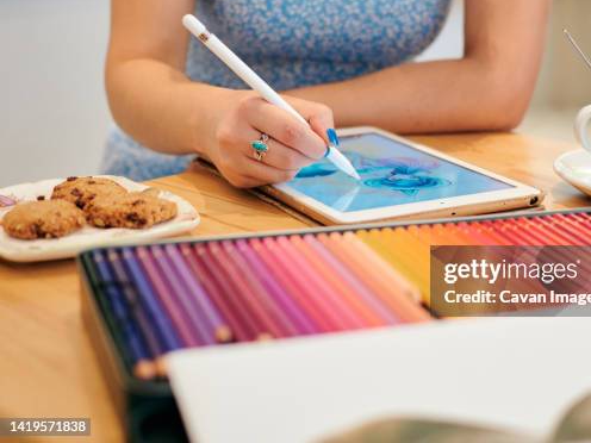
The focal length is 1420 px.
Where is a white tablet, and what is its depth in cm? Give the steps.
Position in the image: (397, 182)
Endpoints: (263, 187), (542, 194)
Span in pixels = √((542 - 263)² + (194 - 187)²) = 279 px
True span ≈ 21.5 cm
Distance = focal length × true span / span in pixels = 1420 × 21.5 / 279 = 109.4 cm
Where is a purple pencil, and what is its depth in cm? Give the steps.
Position in the image: (168, 299)
Endpoints: (137, 248), (197, 345)
Span in pixels = √((197 - 137)² + (345 - 248)²) = 114 px
True span ≈ 6.4 cm
Distance = focal length × true span / span in pixels = 1420 × 6.4 / 114 = 79.7 cm
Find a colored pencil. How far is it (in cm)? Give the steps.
Position in the image: (125, 323)
Endpoints: (95, 251), (149, 379)
Span in pixels = √((149 - 95)² + (379 - 251)²) = 139 px
True span ≈ 7.5 cm
Distance = focal length × true span / span in pixels = 1420 × 7.5 / 139 = 76.6 cm
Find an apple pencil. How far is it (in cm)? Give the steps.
Position in the image: (256, 83)
Endpoints: (182, 17), (359, 178)
Span in pixels = √((359 - 182)² + (178 - 17)²) = 239 px
True span ≈ 18.6 cm
Distance = focal length × true span / span in pixels = 1420 × 18.6 / 239 = 110.5 cm
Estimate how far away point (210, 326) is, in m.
0.781
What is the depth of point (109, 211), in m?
0.986
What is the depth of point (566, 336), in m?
0.760
